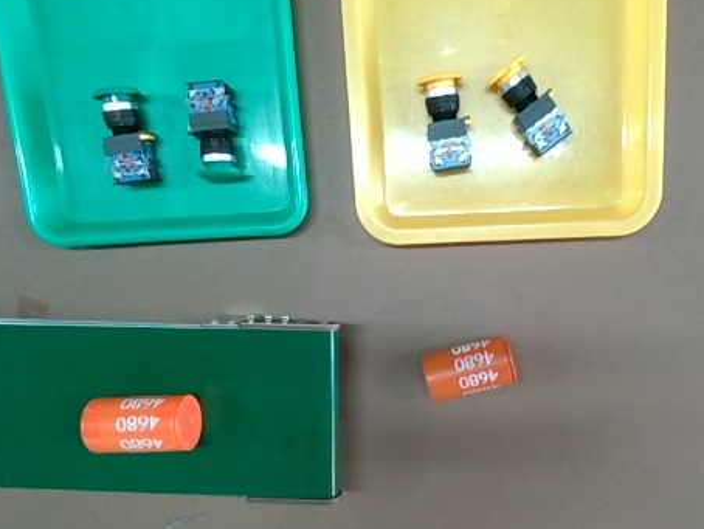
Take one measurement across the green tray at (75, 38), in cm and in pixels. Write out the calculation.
Physical size ≈ 24.9 cm
Opposite edges: (8, 113), (296, 97)
Size in the image = √((296 - 8)² + (113 - 97)²) = 288 px
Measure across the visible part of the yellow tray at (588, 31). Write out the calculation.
Physical size ≈ 26.6 cm
Opposite edges: (351, 110), (662, 110)
Size in the image = 662 - 351 = 311 px
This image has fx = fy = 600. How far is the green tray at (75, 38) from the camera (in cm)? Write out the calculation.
Distance from the camera = focal length × physical size / size in the image = 600 × 24.9 / 288 = 51.9 cm
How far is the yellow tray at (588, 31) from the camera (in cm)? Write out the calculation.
Distance from the camera = focal length × physical size / size in the image = 600 × 26.6 / 311 = 51.3 cm
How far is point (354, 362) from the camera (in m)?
0.574
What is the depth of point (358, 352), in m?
0.572
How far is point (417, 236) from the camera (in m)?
0.528
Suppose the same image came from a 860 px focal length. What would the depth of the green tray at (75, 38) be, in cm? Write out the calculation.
Distance from the camera = focal length × physical size / size in the image = 860 × 24.9 / 288 = 74.4 cm
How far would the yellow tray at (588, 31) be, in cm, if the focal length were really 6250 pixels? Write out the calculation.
Distance from the camera = focal length × physical size / size in the image = 6250 × 26.6 / 311 = 534.6 cm
